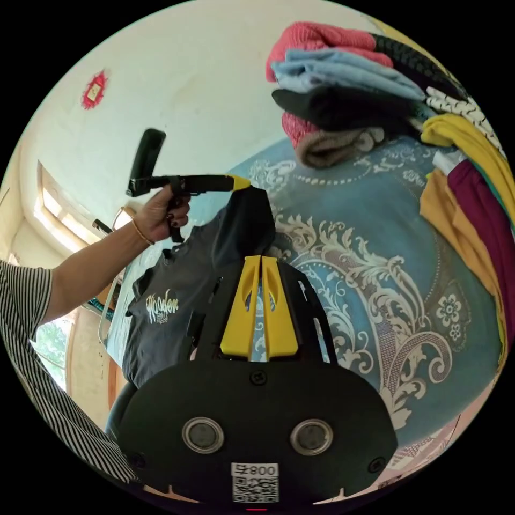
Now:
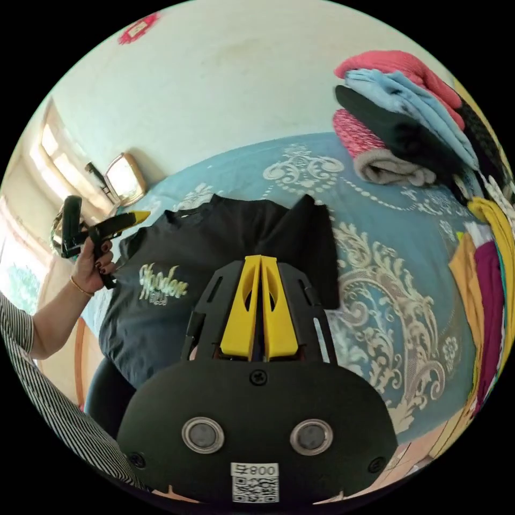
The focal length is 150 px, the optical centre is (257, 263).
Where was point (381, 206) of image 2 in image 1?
[330, 186]
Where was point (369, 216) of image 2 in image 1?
[316, 201]
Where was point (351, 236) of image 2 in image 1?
[297, 226]
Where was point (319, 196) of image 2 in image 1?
[273, 200]
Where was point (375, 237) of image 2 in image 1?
[322, 218]
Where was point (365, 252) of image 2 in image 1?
[310, 235]
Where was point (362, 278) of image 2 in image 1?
[307, 260]
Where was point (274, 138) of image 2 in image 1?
[243, 160]
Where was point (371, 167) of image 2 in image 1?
[313, 154]
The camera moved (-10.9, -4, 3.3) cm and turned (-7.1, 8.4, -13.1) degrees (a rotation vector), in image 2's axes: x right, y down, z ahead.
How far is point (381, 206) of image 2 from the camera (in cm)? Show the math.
Match in image 1: (330, 186)
Lens distortion: too large to triangulate
Estimated depth: about 23.0 cm
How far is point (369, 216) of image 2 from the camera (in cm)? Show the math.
Match in image 1: (316, 201)
Lens distortion: too large to triangulate
Estimated depth: about 22.9 cm
